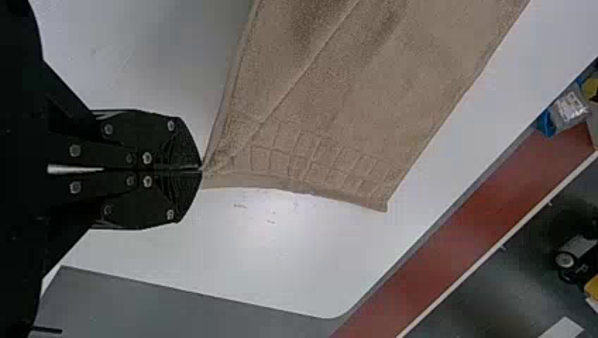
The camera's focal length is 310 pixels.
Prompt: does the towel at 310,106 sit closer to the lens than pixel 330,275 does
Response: Yes.

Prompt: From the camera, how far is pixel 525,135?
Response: About 1880mm.

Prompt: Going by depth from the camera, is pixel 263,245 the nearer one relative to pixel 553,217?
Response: Yes.

